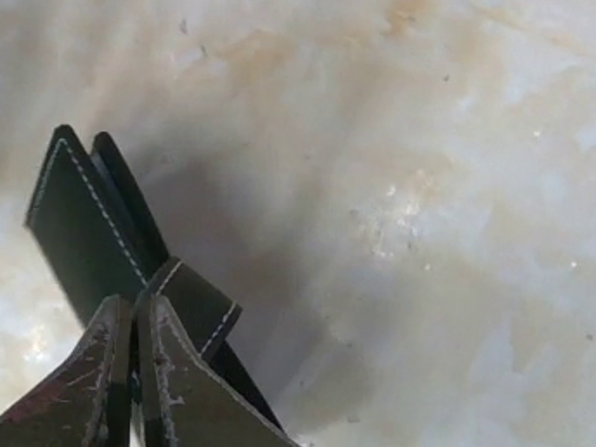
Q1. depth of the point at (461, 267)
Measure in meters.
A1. The camera is 0.229m from the point at (461, 267).

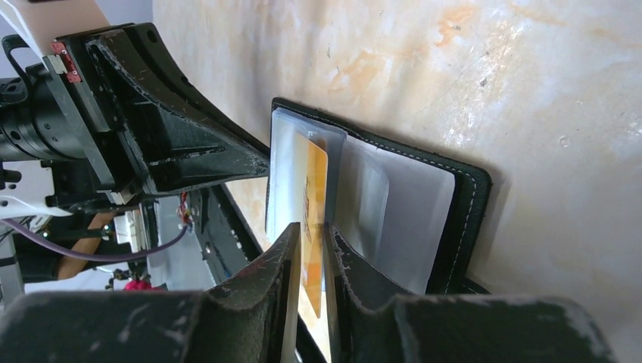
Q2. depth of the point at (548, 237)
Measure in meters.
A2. The camera is 0.094m from the point at (548, 237).

